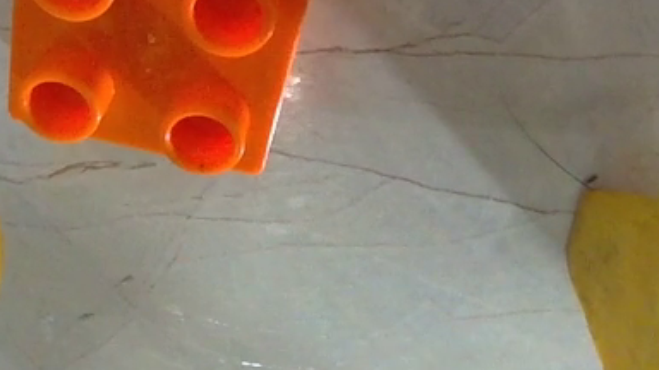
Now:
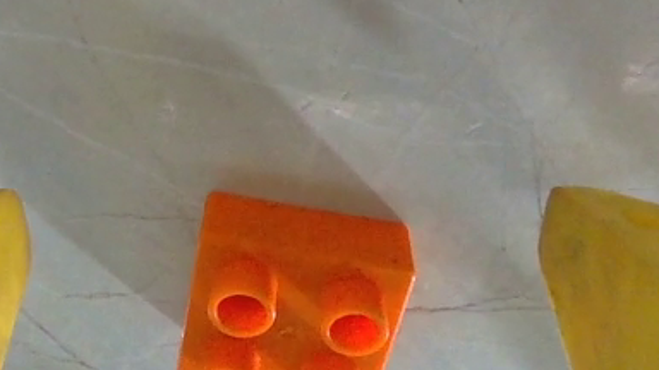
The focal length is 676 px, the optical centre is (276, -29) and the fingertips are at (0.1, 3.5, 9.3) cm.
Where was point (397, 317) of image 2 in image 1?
[297, 11]
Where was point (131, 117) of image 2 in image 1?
out of view
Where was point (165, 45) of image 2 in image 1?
out of view
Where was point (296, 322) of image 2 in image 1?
[153, 16]
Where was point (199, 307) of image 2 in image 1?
out of view
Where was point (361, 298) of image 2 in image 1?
out of view
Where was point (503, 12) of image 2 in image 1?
out of view
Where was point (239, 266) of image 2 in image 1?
out of view
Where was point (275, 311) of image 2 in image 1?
out of view
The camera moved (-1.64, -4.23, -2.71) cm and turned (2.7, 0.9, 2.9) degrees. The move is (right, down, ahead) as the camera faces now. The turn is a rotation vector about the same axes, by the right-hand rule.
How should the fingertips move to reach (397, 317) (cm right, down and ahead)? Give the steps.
In image 1: (297, 11)
Lens distortion: small
Without the rotation = (297, 11) rotated by (-2.7, -0.9, -2.9) degrees = (289, 42)
Disparity in y = 42 − 317 = -275 px
Pixels from centre = 42 − (-29) = 71 px
Depth = (focal length × move down − pixels from centre × move ahead) / disparity = (676 × (-4.23) − 71 × (-2.71)) / (-275) = (-2859.48 − (-192.41)) / (-275) = -2667.07 / (-275) = 9.7 cm
Right of the camera = (x − centre x) × depth / focal length = (397 − 276) × 9.7 / 676 = 1.7 cm
Down from the camera = (y − centre y) × depth / focal length = (317 − (-29)) × 9.7 / 676 = 5.0 cm
From the fingertips = (right, down, depth) − fingertips = (1.7, 5.0, 9.7) − (0.1, 3.5, 9.3) = (1.6, 1.5, 0.4) cm
Between the fingers? maybe
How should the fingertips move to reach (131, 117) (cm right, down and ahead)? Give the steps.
In image 1: out of view, so can't triangulate
Estimated depth ≈ 9.9 cm
Right of the camera = (x − centre x) × depth / focal length = (131 − 276) × 9.9 / 676 = -2.1 cm
Down from the camera = (y − centre y) × depth / focal length = (117 − (-29)) × 9.9 / 676 = 2.1 cm
From the fingertips = (right, down, depth) − fingertips = (-2.1, 2.1, 9.9) − (0.1, 3.5, 9.3) = (-2.2, -1.4, 0.6) cm
Between the fingers? maybe
